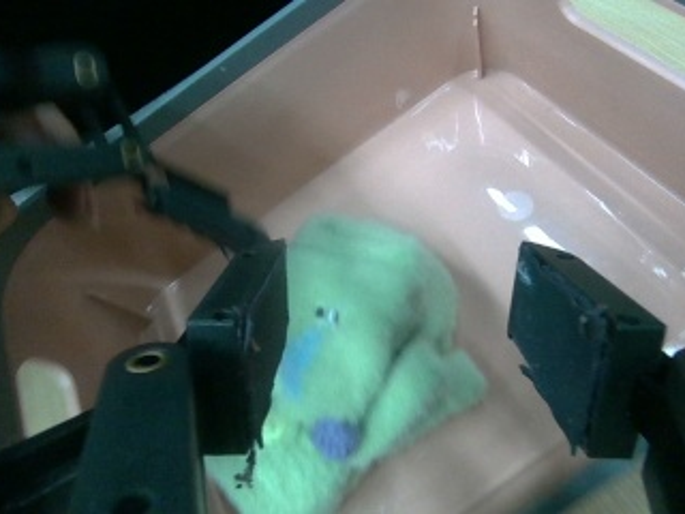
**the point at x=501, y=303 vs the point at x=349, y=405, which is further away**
the point at x=501, y=303

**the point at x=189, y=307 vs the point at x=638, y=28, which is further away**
the point at x=189, y=307

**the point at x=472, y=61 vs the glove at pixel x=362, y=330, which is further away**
the point at x=472, y=61

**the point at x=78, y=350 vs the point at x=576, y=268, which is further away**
the point at x=78, y=350

